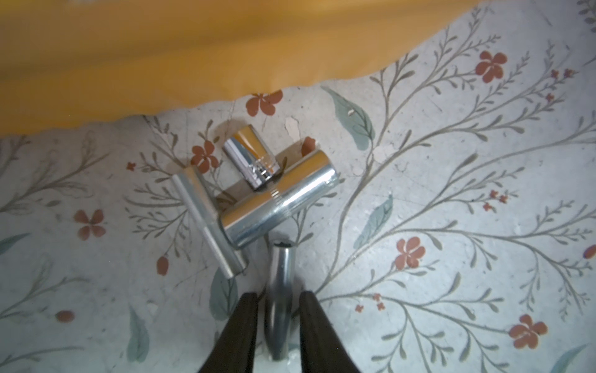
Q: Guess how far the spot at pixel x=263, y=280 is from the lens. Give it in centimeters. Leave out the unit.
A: 9.5
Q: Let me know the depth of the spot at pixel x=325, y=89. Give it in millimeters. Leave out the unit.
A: 93
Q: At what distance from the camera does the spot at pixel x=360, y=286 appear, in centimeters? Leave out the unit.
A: 9.9
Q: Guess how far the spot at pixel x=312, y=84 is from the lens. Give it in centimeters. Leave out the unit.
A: 9.2
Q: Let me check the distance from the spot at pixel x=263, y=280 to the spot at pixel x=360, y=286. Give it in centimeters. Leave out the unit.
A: 4.6
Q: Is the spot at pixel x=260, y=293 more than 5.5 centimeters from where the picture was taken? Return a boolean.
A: True
